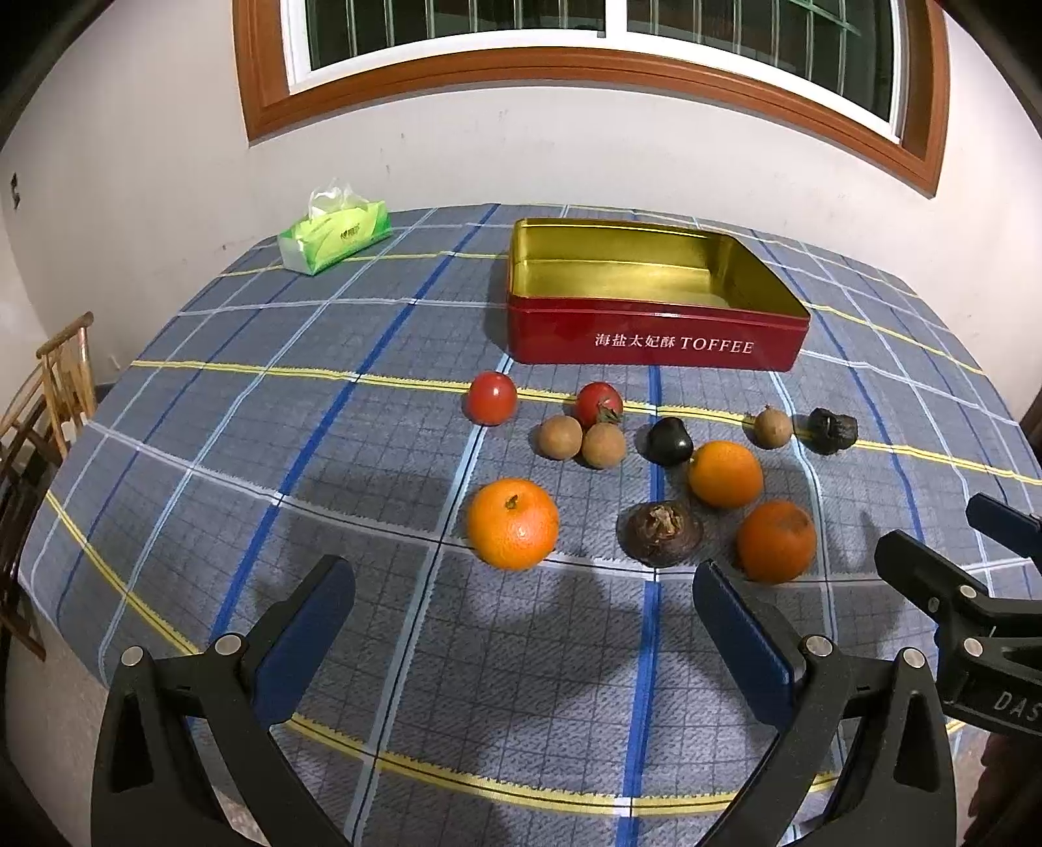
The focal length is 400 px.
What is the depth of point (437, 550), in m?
0.186
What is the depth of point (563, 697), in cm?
13.9
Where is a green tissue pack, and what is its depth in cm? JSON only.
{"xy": [342, 225], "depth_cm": 40.7}
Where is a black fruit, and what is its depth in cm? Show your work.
Location: (671, 445)
Opposite edges: (669, 416), (669, 466)
Apparent span = 466 − 416 = 50 px
Actual span ≈ 2.7 cm
Distance = focal length × actual span / apparent span = 400 × 2.7 / 50 = 21.6 cm
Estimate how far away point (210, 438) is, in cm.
23.9
